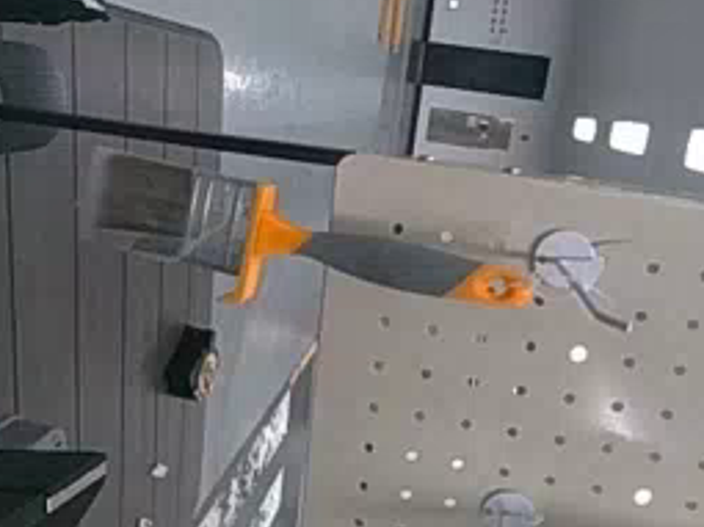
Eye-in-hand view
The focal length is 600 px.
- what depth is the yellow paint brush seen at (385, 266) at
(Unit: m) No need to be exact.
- Somewhere near 0.29 metres.
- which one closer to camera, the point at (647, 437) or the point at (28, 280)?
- The closer one is the point at (647, 437).
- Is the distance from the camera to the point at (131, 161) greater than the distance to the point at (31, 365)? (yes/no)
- no
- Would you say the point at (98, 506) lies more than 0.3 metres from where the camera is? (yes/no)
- yes
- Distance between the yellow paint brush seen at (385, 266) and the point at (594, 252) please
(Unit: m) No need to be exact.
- That's roughly 0.12 metres.
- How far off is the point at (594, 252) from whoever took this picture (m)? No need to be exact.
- It's about 0.32 metres away.
